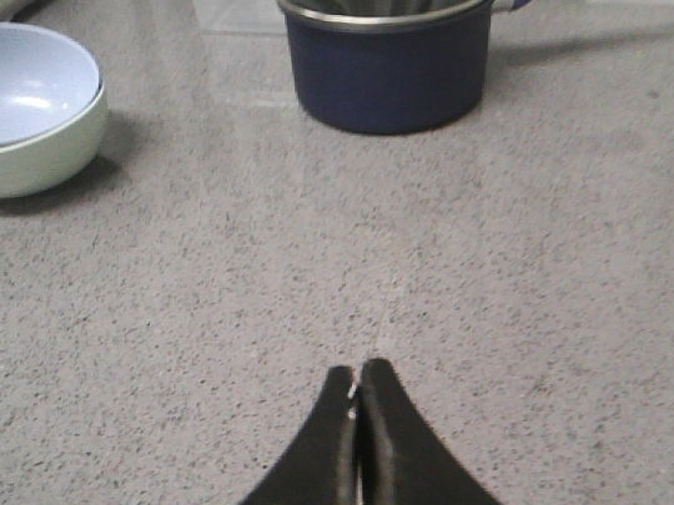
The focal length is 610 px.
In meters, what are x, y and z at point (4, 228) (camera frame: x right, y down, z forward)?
(-0.222, -0.016, 0.420)

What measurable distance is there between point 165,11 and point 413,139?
386mm

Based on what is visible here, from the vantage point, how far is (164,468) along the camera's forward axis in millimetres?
279

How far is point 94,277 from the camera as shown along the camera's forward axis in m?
0.377

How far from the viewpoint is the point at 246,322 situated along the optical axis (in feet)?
1.111

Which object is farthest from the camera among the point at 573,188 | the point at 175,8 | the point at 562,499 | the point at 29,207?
the point at 175,8

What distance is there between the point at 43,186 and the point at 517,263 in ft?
1.031

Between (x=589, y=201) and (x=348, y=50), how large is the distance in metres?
0.190

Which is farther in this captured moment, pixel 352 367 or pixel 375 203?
pixel 375 203

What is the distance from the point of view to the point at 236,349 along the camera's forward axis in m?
0.325

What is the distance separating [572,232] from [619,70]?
22.4cm

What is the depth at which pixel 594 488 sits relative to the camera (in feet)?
0.837

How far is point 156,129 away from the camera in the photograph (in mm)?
504

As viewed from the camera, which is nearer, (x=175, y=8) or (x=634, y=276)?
(x=634, y=276)

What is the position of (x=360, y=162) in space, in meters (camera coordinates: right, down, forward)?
(0.017, -0.065, 0.445)

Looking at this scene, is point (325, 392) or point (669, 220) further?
point (669, 220)

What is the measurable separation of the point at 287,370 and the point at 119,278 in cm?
13.0

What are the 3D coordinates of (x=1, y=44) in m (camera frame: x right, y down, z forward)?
(-0.251, -0.156, 0.470)

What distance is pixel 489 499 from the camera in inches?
2.78

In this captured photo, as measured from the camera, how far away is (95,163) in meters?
0.471

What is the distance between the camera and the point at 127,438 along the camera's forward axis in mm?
292

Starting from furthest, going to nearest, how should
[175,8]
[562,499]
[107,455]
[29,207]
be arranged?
[175,8] → [29,207] → [107,455] → [562,499]

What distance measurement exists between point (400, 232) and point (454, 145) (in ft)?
0.350
